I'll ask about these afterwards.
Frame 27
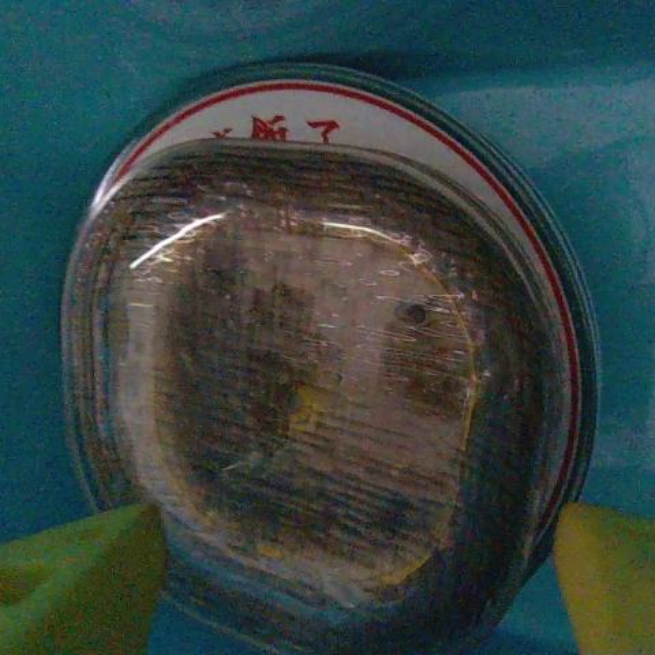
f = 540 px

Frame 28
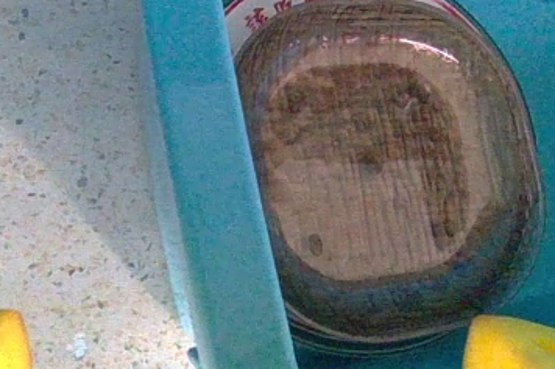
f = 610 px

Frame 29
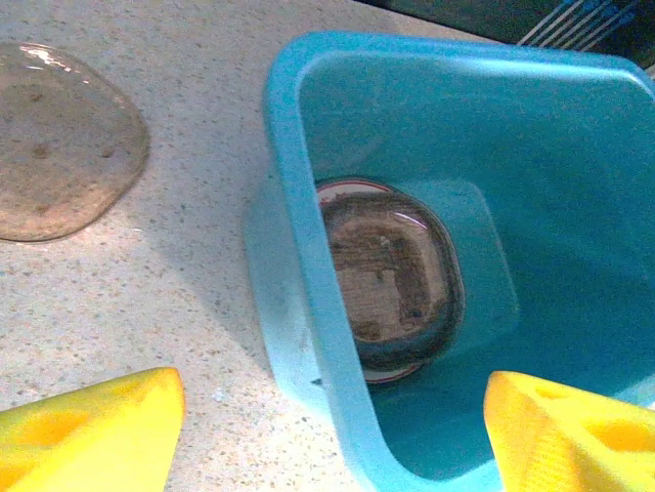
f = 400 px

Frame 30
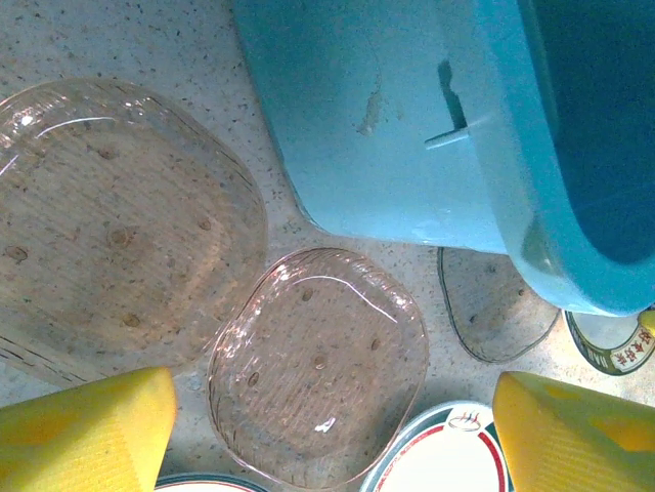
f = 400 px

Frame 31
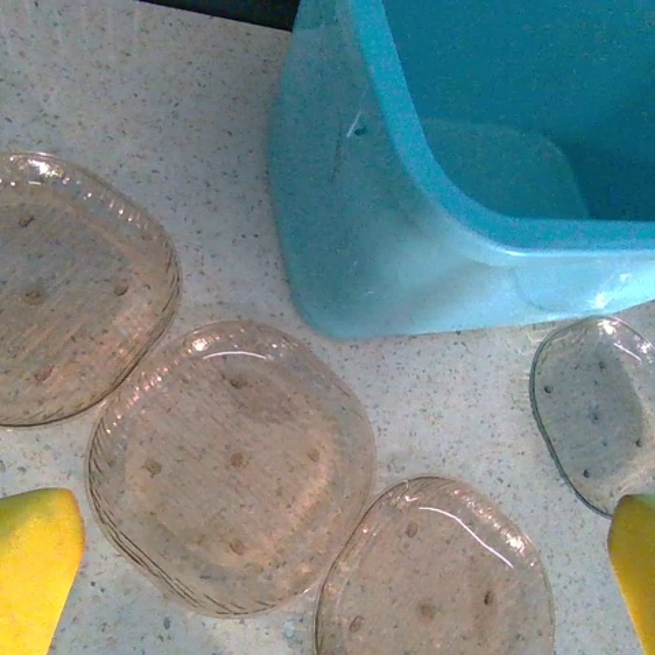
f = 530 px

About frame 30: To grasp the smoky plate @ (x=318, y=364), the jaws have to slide left.
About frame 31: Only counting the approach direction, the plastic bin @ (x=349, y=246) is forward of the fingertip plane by 17.7 cm.
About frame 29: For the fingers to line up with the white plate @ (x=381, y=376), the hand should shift 3.9 cm to the right.
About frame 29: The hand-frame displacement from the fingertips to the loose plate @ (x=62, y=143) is 21.1 cm to the left, 0.5 cm up and 23.6 cm forward.
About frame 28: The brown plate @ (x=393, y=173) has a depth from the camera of 27.0 cm.
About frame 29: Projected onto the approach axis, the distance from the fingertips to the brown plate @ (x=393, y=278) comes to 22.7 cm.
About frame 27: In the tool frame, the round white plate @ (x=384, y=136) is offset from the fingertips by 0.6 cm to the right, 5.7 cm up and 7.4 cm forward.
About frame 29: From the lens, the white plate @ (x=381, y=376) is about 31.5 cm away.
